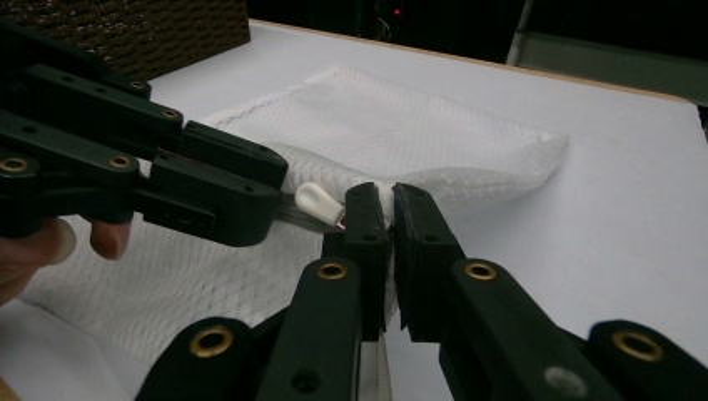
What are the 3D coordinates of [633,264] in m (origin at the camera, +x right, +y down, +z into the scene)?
(0.163, 0.038, 0.209)

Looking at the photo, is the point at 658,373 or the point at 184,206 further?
the point at 184,206

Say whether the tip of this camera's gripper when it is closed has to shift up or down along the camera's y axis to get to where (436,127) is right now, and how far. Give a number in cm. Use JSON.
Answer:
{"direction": "up", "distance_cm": 7.2}

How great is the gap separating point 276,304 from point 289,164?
79 millimetres

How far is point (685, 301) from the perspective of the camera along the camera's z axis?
19.1cm

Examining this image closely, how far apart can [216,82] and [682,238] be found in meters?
0.436

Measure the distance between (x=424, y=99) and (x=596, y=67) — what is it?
1401mm

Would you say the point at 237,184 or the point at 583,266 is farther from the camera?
the point at 583,266

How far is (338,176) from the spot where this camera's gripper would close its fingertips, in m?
0.040

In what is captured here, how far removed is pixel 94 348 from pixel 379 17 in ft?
6.347

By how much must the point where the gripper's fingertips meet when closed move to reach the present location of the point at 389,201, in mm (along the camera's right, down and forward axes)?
(3, -6, 7)

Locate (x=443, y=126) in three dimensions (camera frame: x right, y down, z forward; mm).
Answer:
(82, -68, 333)

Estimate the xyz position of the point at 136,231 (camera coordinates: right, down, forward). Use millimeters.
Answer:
(-138, 20, 228)

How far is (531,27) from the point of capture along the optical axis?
1.442m

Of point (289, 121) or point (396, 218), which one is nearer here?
point (396, 218)

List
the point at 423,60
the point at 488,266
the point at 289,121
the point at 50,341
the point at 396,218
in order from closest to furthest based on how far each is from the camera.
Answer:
the point at 488,266, the point at 396,218, the point at 50,341, the point at 289,121, the point at 423,60

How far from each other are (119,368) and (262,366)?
0.498 ft

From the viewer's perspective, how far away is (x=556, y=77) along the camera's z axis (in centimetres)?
42.7

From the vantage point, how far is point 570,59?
142.2 cm

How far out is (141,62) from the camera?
1.314ft

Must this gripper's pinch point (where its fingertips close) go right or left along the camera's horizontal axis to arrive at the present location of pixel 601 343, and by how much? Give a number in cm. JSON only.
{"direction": "right", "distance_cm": 2.9}

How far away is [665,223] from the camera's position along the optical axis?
9.24 inches

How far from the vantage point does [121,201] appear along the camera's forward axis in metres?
0.113

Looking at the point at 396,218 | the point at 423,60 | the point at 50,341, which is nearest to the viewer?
the point at 396,218

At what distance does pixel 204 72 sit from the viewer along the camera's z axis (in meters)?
0.435

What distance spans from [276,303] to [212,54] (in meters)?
0.405

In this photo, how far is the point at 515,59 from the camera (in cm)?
149.5
